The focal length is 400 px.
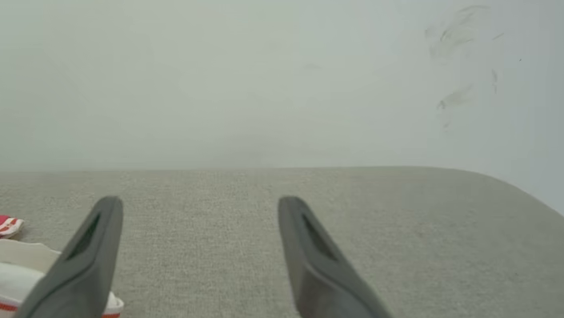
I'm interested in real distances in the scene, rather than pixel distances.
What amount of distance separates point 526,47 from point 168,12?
0.49m

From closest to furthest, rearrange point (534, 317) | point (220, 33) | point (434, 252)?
point (534, 317) < point (434, 252) < point (220, 33)

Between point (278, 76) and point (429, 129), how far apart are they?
0.801ft

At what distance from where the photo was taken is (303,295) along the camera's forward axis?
0.284 ft

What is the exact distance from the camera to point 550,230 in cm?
37.0

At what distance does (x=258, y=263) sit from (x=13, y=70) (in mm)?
464

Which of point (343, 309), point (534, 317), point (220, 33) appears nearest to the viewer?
point (343, 309)

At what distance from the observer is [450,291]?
0.908 feet

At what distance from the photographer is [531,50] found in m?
0.62

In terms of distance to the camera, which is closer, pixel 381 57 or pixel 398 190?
pixel 398 190

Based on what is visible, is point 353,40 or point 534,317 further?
point 353,40

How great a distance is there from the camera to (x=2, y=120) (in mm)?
514

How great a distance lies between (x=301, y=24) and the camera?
21.46 inches

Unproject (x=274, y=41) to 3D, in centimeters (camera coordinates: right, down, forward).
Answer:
(-1.1, -15.8, 54.7)

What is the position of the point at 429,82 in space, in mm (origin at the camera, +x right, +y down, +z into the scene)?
(202, -107, 612)

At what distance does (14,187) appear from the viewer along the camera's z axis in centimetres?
34.4

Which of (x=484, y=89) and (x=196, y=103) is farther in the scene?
(x=484, y=89)

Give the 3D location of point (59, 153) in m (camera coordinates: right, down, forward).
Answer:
(-0.340, -0.011, 0.551)

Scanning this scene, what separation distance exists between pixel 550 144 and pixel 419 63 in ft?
0.88

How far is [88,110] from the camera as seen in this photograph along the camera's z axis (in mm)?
534

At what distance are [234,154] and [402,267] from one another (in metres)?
0.36

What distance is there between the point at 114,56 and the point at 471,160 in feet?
1.85

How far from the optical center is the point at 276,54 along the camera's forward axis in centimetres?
55.4
